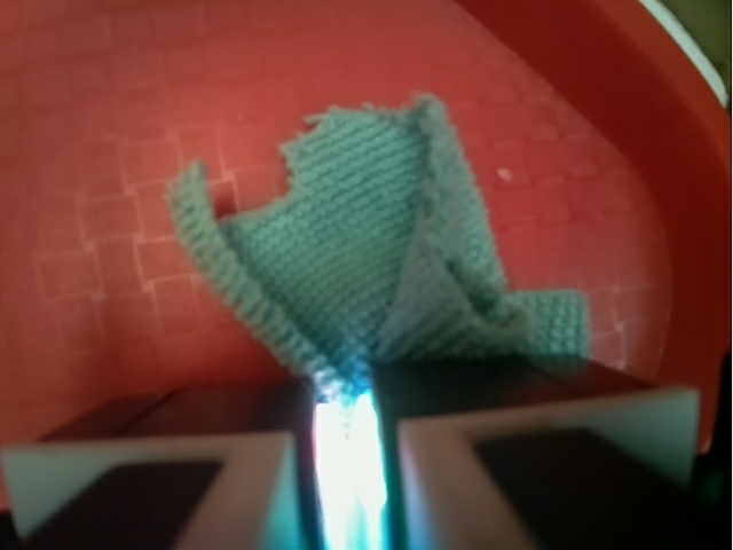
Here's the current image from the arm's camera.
Estimate the distance from the camera to the surface at [239, 31]. Roughly is fine. Tell me briefly.
=> Around 3 in.
Can you tell how far the surface at [217, 119] is from the camera? Roughly is fine. Tell me briefly.
=> 3 in from the camera.
How far apart are the surface at [217, 119] and the surface at [62, 392] in real space, point to point? Roughly is fine. Tell me briefly.
=> Just about 2 in.
Can you tell how far the surface at [285, 135] is from the camera? Roughly is fine. Tell me briefly.
=> Its depth is about 3 in.
How far does the camera sit from the surface at [309, 110]? Roughly is fine. Tell me briefly.
=> Estimated at 3 in.
